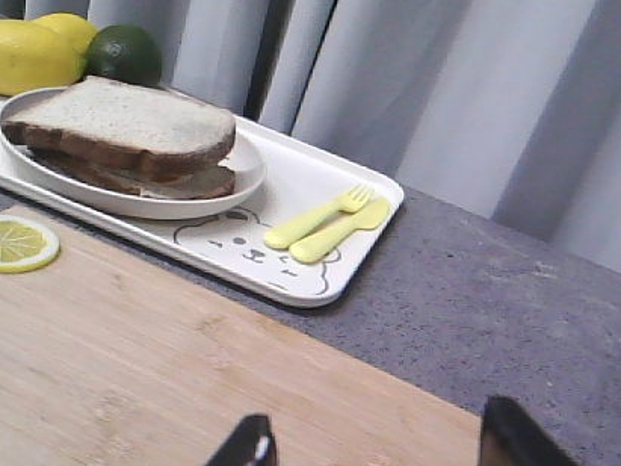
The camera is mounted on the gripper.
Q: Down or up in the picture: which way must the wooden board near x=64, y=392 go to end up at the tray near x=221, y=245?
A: up
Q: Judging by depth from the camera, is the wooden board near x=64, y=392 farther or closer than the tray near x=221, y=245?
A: closer
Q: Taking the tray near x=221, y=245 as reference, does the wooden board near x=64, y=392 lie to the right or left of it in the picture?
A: left
